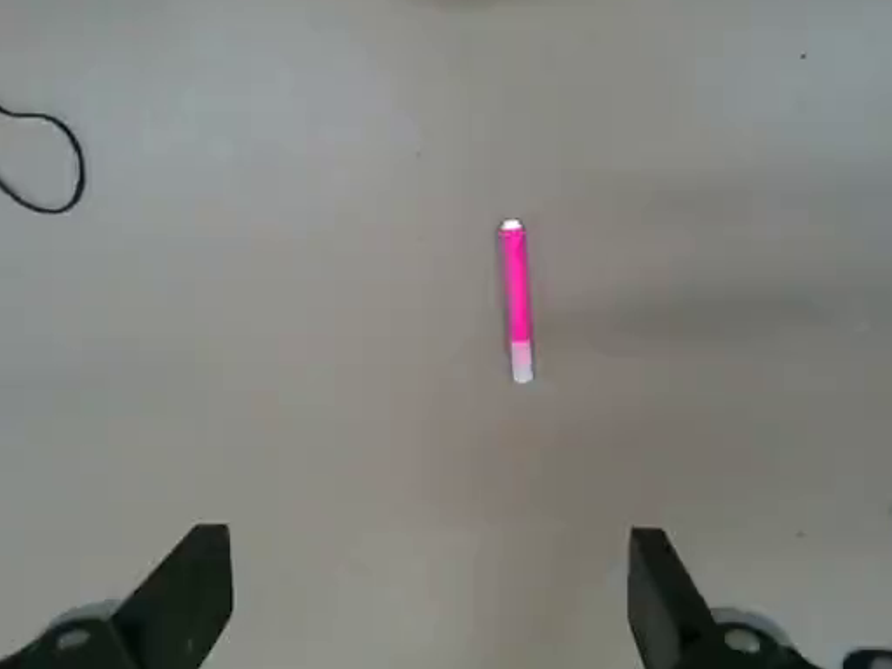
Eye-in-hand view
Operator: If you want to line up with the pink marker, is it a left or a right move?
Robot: right
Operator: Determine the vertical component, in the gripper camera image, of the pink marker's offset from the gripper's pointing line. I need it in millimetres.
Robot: 51 up
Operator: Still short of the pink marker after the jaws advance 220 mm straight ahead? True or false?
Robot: true
